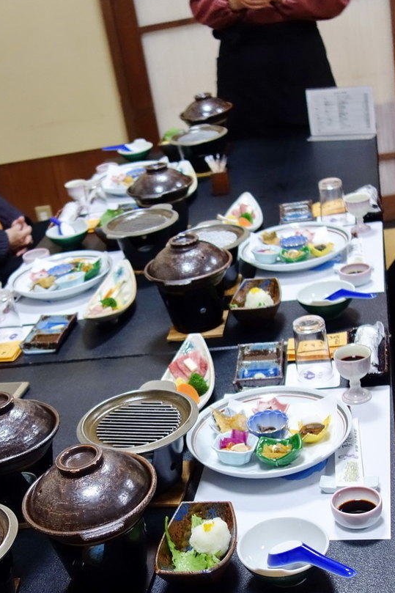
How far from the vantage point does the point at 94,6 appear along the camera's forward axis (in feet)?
16.3

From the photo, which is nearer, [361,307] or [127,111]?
[361,307]

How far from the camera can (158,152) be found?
378 cm

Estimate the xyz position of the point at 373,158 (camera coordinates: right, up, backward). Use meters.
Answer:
(0.63, 0.49, -3.15)

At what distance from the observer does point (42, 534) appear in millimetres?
1328

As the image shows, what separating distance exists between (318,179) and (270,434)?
1615 mm

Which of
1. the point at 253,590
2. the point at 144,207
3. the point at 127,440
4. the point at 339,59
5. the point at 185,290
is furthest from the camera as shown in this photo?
the point at 339,59

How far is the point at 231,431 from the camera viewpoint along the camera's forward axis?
164cm

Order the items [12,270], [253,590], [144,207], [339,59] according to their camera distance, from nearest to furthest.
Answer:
[253,590]
[144,207]
[12,270]
[339,59]

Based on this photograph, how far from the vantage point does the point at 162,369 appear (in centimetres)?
201

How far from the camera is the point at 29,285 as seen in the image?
8.66ft

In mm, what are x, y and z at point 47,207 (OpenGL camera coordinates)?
(-970, 568, -5472)

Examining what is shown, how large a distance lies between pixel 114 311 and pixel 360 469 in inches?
38.1

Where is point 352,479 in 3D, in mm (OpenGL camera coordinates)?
(275, -324, -1489)

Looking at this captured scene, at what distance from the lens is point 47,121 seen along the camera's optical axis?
5261 millimetres

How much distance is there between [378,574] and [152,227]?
1454 mm

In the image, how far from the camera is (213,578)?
1282mm

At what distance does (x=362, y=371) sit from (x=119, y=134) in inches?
151

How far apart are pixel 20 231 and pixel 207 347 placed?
1.66 meters

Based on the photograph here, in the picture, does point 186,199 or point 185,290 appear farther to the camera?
point 186,199

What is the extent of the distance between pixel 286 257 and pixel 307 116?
1438 mm

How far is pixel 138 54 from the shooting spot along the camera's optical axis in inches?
196

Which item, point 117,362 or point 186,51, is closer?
point 117,362
